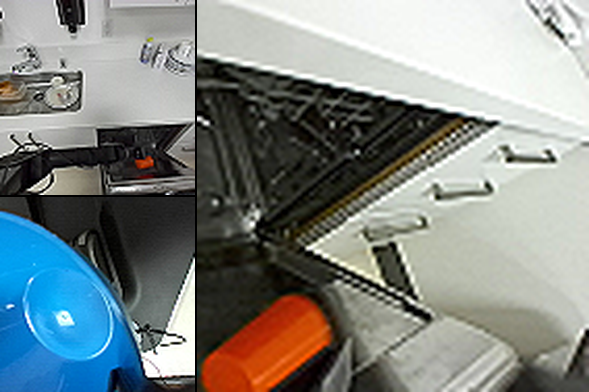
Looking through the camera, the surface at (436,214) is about 114.7 centimeters away.
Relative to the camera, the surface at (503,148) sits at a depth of 72.0 centimeters.
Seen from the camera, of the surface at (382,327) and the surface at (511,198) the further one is the surface at (511,198).
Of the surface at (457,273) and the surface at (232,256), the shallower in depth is the surface at (232,256).
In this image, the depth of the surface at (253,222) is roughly 95.9 centimeters.
